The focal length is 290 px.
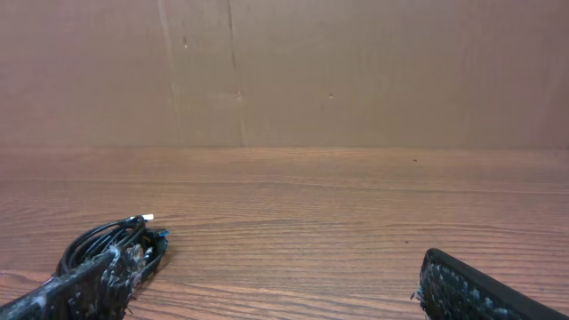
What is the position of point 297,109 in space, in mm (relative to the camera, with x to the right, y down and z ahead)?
(33, -105, 618)

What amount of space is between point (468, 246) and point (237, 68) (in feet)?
1.64

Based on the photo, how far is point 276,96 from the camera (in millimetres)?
611

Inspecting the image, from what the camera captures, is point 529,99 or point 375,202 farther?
point 529,99

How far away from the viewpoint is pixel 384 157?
0.58 m

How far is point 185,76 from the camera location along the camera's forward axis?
61.3 centimetres

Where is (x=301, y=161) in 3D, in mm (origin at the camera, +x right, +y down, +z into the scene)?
(40, 5, 583)

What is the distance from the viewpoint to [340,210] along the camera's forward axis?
43.1 cm

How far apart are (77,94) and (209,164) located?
364 mm

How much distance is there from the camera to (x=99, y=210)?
0.46 metres

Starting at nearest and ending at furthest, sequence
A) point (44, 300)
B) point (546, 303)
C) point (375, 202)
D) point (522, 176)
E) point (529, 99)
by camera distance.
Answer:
point (44, 300), point (546, 303), point (375, 202), point (522, 176), point (529, 99)

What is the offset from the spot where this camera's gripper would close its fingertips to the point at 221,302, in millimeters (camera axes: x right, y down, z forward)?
(-61, 113, 200)

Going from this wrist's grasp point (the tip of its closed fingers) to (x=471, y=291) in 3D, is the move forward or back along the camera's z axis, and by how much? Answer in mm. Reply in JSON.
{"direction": "back", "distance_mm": 25}

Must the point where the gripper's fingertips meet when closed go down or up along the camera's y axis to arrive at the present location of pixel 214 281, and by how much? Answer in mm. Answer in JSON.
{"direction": "down", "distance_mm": 101}

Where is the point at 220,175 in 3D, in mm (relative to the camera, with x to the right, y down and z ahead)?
(-115, 31, 543)

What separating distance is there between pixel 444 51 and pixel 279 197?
416 millimetres

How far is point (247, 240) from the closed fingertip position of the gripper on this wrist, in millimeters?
296

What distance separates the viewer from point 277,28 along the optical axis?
0.56 meters

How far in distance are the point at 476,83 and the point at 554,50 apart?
131 mm

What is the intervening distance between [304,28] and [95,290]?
562 millimetres

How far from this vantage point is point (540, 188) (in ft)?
1.51

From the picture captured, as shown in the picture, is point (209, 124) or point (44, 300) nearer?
point (44, 300)

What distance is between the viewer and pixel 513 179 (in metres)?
0.49

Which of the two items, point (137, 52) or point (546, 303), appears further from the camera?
point (137, 52)

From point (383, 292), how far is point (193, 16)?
0.57 meters

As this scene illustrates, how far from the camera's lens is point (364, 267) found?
0.33 meters

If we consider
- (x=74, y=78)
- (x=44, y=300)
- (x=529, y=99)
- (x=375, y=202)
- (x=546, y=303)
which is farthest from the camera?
(x=74, y=78)
